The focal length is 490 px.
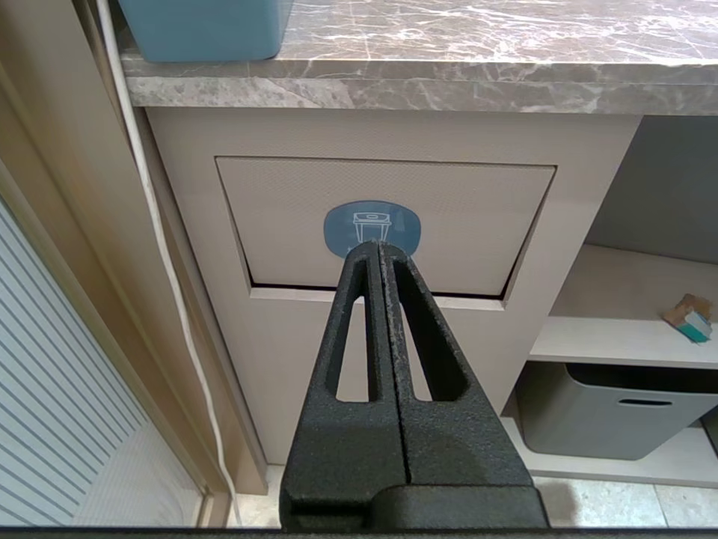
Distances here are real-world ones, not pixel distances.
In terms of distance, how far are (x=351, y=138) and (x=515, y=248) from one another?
213mm

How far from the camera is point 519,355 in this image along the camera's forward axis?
63.6 centimetres

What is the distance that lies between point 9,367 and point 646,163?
75.1cm

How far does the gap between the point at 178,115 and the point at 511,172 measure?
0.945 feet

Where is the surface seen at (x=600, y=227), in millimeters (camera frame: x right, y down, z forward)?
(370, -64, 760)

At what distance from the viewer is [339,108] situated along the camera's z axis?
1.148 feet

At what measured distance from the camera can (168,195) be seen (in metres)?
0.454

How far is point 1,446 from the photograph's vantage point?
37.0 centimetres

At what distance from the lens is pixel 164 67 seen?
332 millimetres

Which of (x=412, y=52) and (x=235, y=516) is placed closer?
(x=412, y=52)

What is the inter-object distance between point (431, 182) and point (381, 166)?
49mm

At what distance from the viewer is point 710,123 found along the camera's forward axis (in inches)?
23.42

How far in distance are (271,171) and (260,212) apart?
0.060m

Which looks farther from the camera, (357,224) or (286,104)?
(357,224)

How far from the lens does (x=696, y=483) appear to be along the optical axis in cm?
95.6

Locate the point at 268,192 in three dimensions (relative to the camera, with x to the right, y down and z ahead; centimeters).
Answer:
(-8.7, -7.4, 46.1)

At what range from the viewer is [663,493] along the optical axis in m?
0.959

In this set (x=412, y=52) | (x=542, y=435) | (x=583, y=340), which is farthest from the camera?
(x=542, y=435)

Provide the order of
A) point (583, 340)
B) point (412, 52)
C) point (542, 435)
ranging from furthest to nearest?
point (542, 435), point (583, 340), point (412, 52)

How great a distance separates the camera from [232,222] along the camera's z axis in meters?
0.497

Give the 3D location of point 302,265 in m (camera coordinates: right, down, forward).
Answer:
(-0.065, -0.005, 0.556)

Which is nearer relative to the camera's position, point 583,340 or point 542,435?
point 583,340

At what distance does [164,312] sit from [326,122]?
28.6 cm
